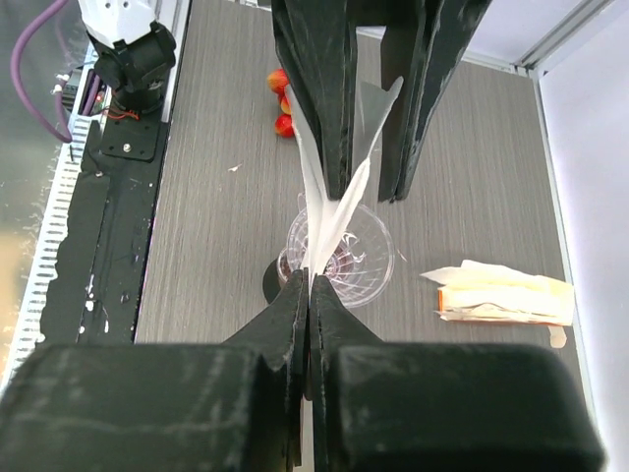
estimated 3D distance, pixel (416,282) to pixel (220,219) (m):
0.315
estimated depth of pixel (266,45) (m):
0.659
pixel (541,66) observed depth (m):
0.834
distance from camera to pixel (220,219) (m):
0.551
depth at pixel (581,69) (m):
0.742
depth order pixel (13,266) vs pixel (416,282) - farther:
pixel (416,282)
lens-to-pixel (436,87) distance (m):
0.136
